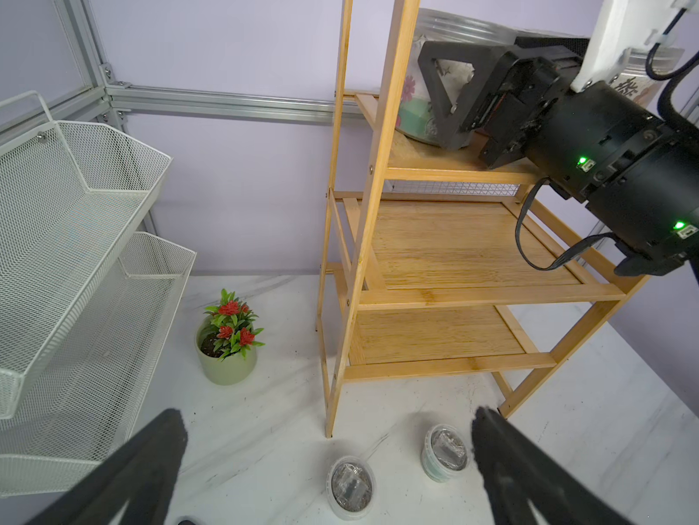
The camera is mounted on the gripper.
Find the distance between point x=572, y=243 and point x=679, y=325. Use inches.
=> 20.9 inches
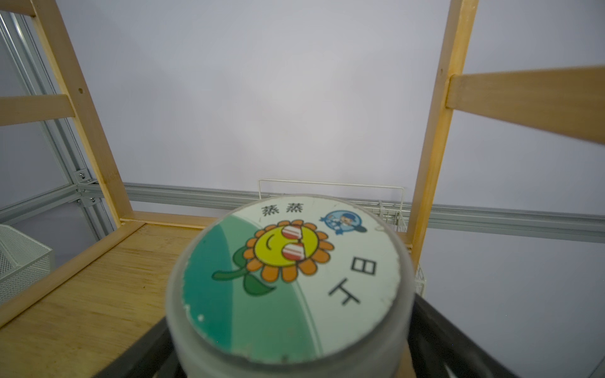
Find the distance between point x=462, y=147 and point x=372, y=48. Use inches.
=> 8.0 inches
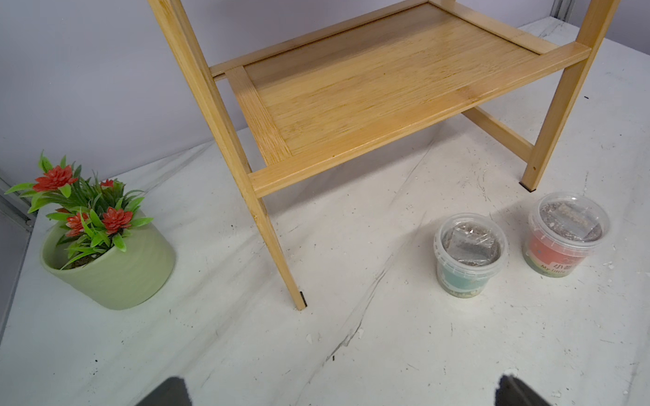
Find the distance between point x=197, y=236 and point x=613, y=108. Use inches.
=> 26.7 inches
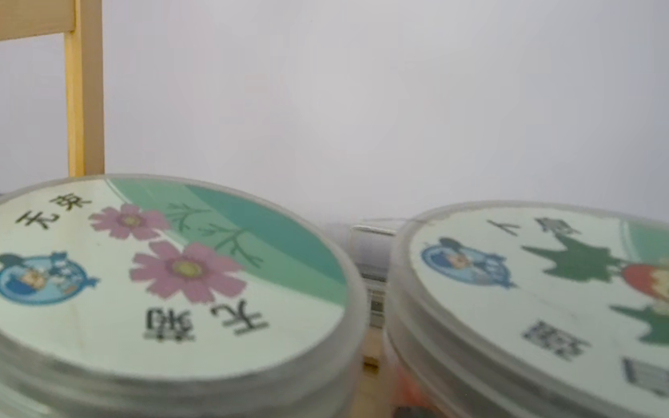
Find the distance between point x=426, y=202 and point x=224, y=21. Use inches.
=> 7.5 inches
